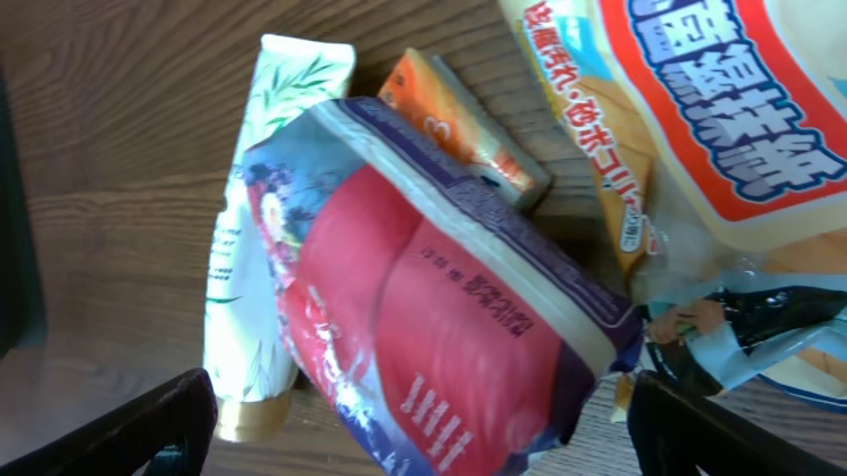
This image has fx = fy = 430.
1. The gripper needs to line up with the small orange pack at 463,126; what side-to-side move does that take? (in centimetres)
It comes to 1.6cm right.
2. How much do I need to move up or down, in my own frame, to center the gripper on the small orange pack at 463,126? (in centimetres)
The small orange pack at 463,126 is 4.2cm up.
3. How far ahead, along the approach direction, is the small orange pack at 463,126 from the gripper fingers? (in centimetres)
9.0cm from the fingertips.
